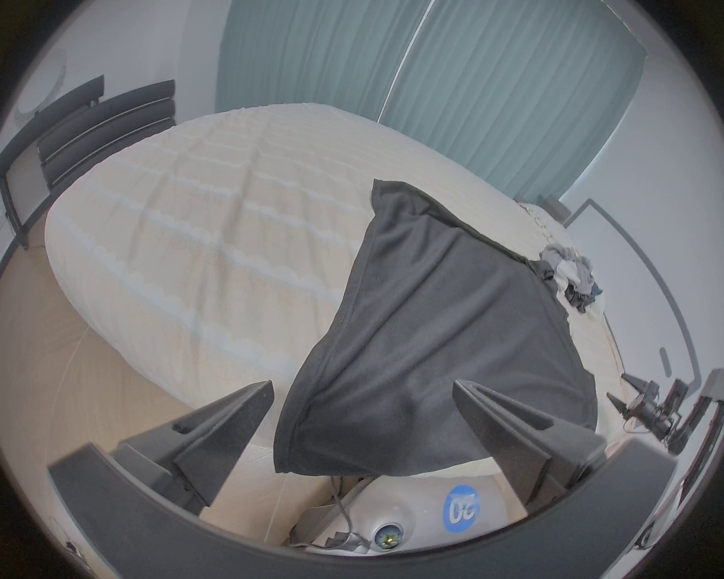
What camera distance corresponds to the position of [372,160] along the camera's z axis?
436 millimetres

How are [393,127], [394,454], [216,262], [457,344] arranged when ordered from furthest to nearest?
[393,127]
[457,344]
[216,262]
[394,454]

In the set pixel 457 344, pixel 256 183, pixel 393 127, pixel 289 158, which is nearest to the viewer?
pixel 457 344

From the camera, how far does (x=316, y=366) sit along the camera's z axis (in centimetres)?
13.8

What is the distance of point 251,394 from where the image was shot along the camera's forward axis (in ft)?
0.242

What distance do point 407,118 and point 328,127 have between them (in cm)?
107.2

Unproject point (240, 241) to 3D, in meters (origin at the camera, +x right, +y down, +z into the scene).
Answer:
(-0.120, -0.048, 0.173)

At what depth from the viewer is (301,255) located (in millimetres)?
193

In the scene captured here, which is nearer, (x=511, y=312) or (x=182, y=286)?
(x=182, y=286)

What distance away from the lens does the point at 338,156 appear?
0.381m

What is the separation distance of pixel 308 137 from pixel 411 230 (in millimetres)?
379

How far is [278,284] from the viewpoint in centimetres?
16.6

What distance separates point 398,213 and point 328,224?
0.406 feet

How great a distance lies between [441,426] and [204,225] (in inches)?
11.67

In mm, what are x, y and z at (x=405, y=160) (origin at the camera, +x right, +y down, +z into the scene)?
(143, -416, 553)

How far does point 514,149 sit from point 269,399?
1.956 metres

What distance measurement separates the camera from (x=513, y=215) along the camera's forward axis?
2.546 ft

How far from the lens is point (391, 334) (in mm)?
174

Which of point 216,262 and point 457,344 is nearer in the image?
point 216,262

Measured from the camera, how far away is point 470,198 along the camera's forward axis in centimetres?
56.7

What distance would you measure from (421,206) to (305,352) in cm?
31.5

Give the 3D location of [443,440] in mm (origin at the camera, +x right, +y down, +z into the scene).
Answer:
(69, 128, 132)
